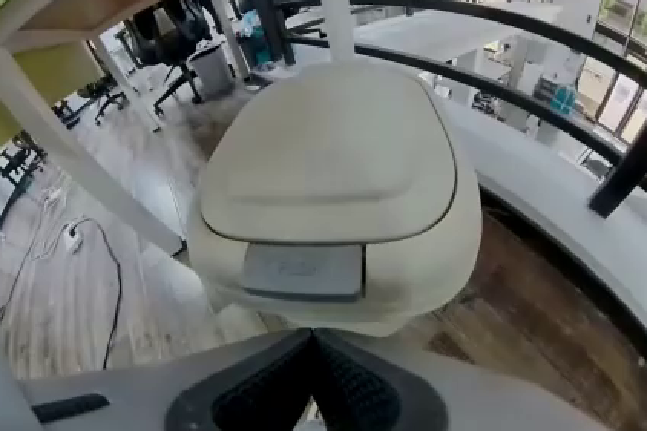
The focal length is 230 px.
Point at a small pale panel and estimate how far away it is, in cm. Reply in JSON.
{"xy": [301, 270], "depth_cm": 11.6}
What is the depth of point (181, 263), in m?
0.646
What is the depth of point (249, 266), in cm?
12.4
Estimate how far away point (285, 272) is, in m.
0.118
